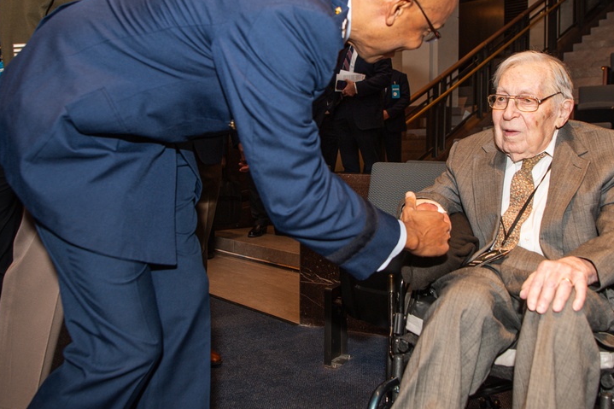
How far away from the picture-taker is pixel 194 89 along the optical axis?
113 centimetres

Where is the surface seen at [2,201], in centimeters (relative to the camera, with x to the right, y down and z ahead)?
(-171, -2, 353)

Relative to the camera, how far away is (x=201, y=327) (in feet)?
4.93

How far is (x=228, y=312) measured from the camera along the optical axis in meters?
3.48

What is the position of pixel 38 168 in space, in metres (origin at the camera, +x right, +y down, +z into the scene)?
(-0.49, -0.07, 1.15)

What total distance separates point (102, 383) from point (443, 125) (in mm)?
5137

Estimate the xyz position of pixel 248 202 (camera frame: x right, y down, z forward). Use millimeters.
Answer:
(-572, -20, 6079)

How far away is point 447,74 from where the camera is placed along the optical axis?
6074mm

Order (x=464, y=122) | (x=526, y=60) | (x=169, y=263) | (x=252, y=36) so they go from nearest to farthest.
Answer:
1. (x=252, y=36)
2. (x=169, y=263)
3. (x=526, y=60)
4. (x=464, y=122)

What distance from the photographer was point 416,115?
5527 mm

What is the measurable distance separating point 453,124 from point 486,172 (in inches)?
239

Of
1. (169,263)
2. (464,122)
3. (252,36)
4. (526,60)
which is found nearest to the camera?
(252,36)

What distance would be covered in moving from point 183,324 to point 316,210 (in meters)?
0.53

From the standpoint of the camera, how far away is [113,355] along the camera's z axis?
4.01ft

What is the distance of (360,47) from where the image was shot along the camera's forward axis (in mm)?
1234

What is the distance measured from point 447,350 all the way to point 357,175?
1.56 m

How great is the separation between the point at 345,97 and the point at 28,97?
3.91 m

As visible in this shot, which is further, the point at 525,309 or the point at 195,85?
the point at 525,309

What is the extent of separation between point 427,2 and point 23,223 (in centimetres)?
115

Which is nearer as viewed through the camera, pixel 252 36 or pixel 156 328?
pixel 252 36

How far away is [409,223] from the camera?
53.6 inches

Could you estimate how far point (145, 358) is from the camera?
1245 millimetres

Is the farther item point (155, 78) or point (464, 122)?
point (464, 122)
